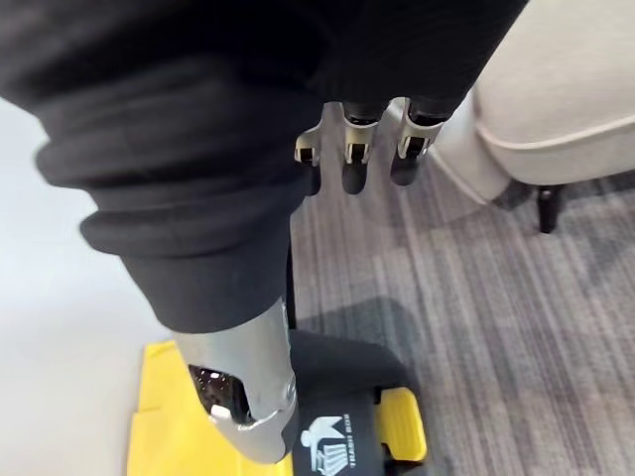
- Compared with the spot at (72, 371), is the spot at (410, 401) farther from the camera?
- yes
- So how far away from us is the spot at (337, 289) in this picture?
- 785 mm
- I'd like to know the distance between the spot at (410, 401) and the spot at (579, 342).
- 289 mm
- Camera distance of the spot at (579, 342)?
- 466 mm
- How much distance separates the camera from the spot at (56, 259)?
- 497 mm
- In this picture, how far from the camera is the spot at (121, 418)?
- 483 mm
